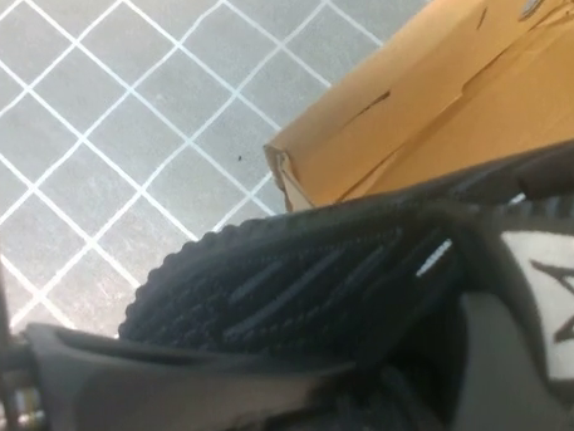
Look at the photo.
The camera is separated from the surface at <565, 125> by 40 centimeters.
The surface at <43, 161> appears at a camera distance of 44 centimeters.
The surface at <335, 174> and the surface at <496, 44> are 12 centimeters apart.
